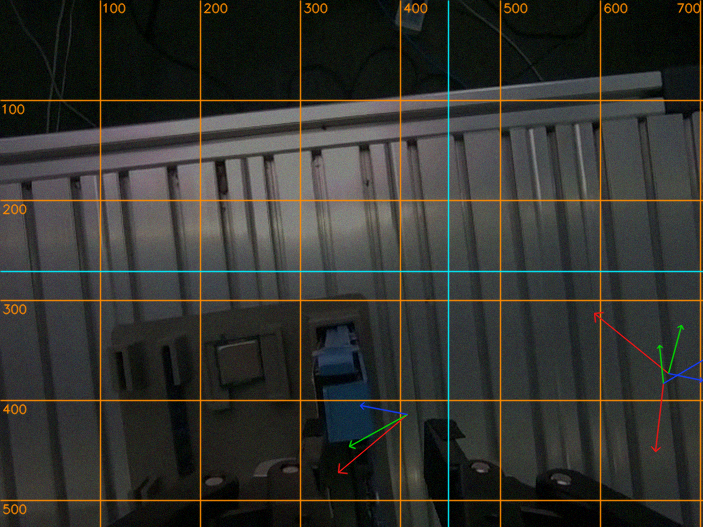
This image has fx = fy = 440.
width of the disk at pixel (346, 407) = 0.9 inches
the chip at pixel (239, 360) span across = 1.2 inches
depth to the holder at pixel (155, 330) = 13.6 inches
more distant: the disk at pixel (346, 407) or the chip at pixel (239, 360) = the chip
